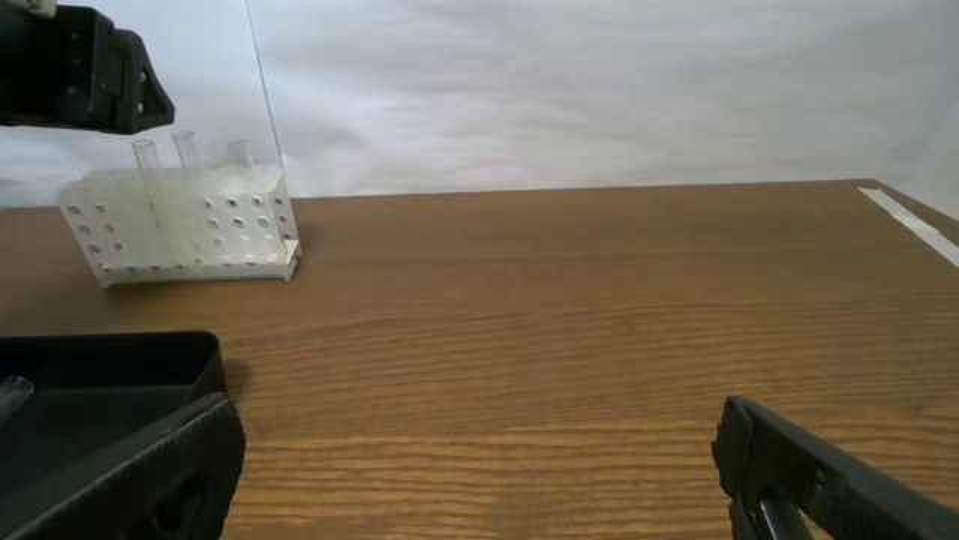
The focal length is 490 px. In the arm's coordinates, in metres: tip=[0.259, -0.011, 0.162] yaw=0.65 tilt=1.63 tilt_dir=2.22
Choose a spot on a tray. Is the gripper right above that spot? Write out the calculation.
Tray: pixel (105, 377)
Going straight down, the gripper lands: below the picture
Offset right in the picture: about -0.267 m
Offset up in the picture: about 0.161 m
Picture right, in the arm's axes = (cos(yaw), sin(yaw)) = (cos(0.65), sin(0.65)) = (0.796, 0.605)
Picture up, in the arm's axes = (-sin(yaw), cos(yaw)) = (-0.605, 0.796)
Move = offset right * picture right + offset up * picture up = -0.267 * (0.796, 0.605) + 0.161 * (-0.605, 0.796) = (-0.310, -0.033) m
New position = tip + move = (0.259, -0.011) + (-0.310, -0.033) = (-0.051, -0.044) m
Distance to move = sqrt((-0.310)^2 + (-0.033)^2) = 0.312 m
Lined up (within 0.02 m)? 0.312 >= 0.02, so no
